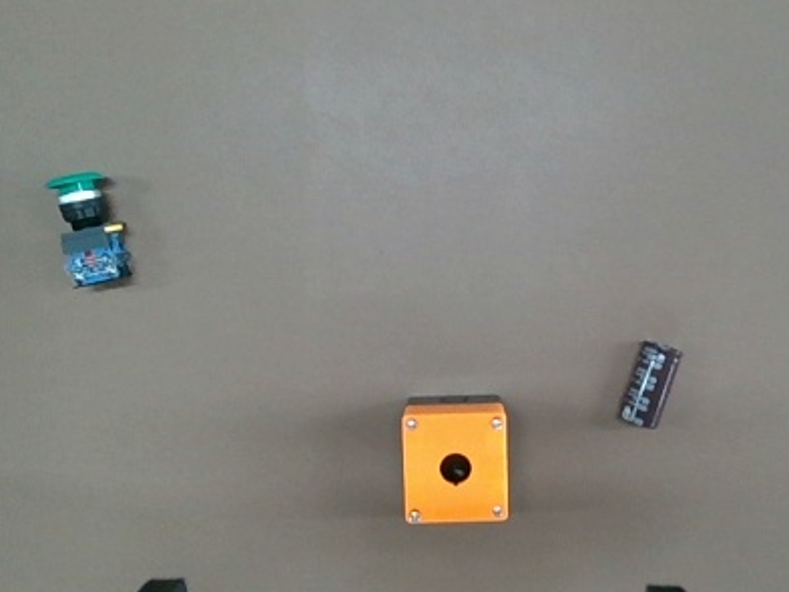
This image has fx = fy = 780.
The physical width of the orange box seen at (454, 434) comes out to 7.1 centimetres.
